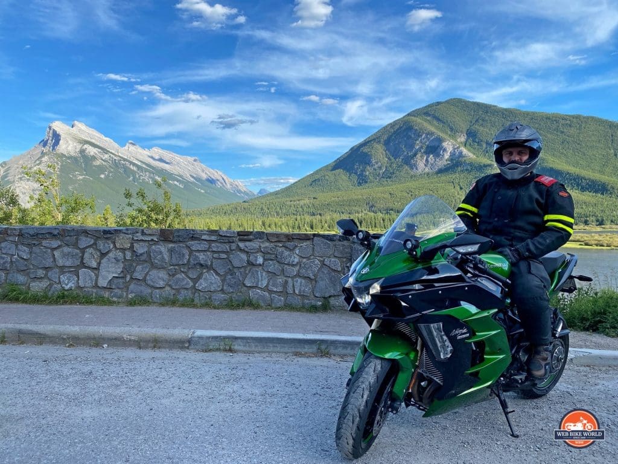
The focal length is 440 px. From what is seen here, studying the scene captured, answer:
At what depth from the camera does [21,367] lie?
14.2 feet

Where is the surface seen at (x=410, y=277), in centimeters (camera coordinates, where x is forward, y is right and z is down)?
(249, 58, 26)

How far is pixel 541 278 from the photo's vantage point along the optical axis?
3.16 metres

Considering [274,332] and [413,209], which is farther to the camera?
[274,332]

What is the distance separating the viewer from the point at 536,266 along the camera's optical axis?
3.19m

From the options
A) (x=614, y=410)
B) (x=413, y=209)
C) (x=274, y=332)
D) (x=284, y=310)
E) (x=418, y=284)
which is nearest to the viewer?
(x=418, y=284)

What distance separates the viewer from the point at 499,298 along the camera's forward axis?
279 centimetres

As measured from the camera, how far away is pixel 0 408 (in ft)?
11.3

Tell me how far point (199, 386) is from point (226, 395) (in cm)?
33

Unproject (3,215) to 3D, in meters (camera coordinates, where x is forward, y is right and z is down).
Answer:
(12.78, -8.91, -0.47)

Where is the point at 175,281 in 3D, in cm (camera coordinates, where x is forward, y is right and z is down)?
(668, -203, 75)

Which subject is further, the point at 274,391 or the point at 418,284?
the point at 274,391

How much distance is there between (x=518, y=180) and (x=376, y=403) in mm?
2136

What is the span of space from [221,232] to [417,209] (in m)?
4.20

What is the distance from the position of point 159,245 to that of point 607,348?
19.7 feet

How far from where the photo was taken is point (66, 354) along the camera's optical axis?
15.7ft

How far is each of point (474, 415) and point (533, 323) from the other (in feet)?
2.98

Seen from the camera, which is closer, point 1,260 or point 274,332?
point 274,332

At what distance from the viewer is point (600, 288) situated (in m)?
6.96

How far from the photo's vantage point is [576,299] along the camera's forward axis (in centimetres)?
654

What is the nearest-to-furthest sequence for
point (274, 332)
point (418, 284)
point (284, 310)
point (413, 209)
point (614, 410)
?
point (418, 284), point (413, 209), point (614, 410), point (274, 332), point (284, 310)

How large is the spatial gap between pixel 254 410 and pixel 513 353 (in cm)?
201

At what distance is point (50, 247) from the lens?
22.0 feet
